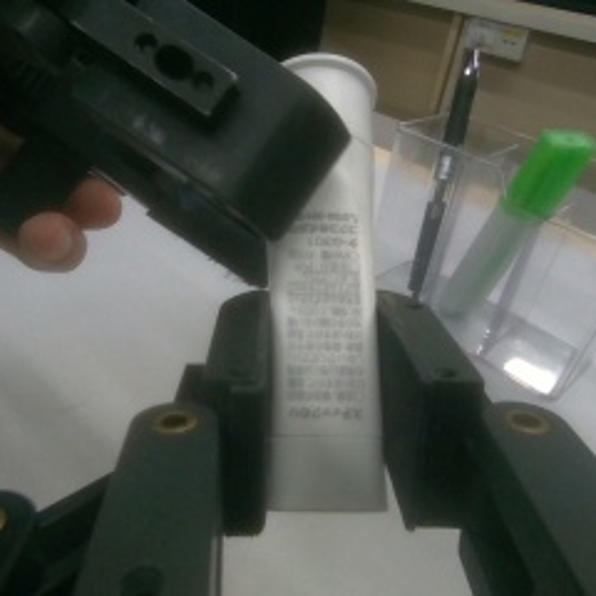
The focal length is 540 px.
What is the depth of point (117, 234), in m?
0.35
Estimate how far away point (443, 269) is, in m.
0.29
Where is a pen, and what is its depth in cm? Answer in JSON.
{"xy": [445, 175], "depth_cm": 26.7}
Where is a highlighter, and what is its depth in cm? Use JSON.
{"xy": [559, 155], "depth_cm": 22.5}
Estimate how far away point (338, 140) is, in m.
0.09
